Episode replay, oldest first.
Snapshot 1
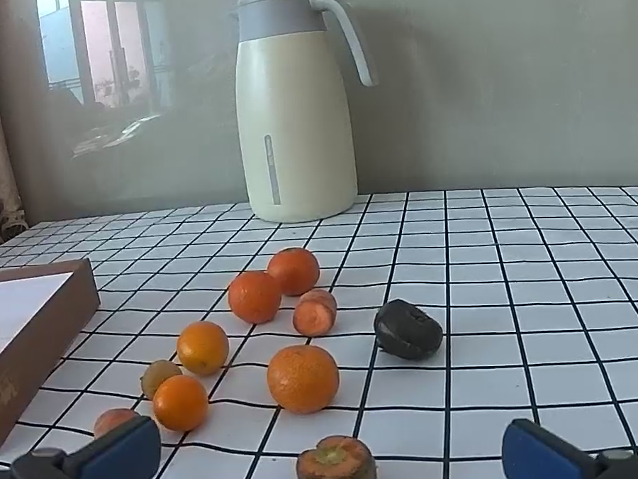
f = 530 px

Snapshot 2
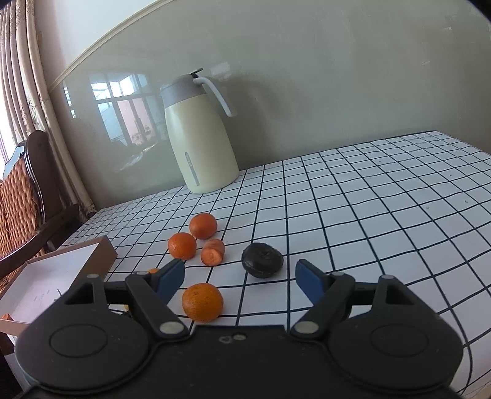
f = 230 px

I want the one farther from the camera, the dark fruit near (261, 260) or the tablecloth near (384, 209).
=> the tablecloth
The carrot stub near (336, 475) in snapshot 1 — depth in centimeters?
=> 21.3 cm
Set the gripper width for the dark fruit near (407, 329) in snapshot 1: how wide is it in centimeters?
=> 4.3 cm
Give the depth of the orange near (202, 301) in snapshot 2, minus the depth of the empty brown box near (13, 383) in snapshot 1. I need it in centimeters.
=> -11.2 cm
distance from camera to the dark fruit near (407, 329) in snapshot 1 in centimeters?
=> 31.6 cm
